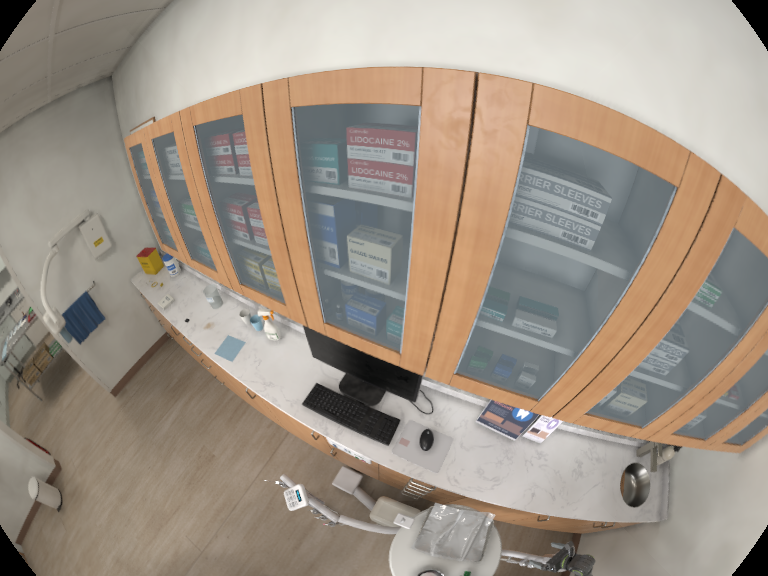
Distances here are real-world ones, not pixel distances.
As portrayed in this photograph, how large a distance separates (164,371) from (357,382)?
2.348 metres

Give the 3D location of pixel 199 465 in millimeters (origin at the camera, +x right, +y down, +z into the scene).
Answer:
(-1469, 1414, 1485)

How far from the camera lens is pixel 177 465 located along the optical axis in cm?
143.2

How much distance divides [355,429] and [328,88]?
1.169 meters

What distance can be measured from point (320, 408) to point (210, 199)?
953 mm

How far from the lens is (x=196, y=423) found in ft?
5.757

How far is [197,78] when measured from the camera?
2.325ft

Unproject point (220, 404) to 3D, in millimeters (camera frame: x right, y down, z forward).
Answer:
(-1429, 1019, 1930)

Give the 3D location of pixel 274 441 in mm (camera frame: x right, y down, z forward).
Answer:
(-846, 1186, 1753)

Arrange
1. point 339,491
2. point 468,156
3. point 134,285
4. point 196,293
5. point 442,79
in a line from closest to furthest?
point 442,79
point 468,156
point 339,491
point 196,293
point 134,285

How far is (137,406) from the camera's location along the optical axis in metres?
1.729

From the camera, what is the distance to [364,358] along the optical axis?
1021 millimetres

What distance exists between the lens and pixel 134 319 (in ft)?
6.341

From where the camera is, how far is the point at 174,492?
4.102 feet

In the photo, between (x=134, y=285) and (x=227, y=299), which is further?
(x=134, y=285)

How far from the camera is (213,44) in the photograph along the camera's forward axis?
0.584 metres

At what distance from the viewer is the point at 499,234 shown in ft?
1.240

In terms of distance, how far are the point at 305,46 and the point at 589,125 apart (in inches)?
29.01

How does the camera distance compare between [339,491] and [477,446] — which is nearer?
[477,446]

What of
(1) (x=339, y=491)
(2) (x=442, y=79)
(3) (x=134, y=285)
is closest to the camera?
(2) (x=442, y=79)

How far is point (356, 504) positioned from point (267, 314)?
140.9 centimetres

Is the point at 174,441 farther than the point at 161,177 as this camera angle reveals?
Yes

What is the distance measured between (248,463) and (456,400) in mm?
1639
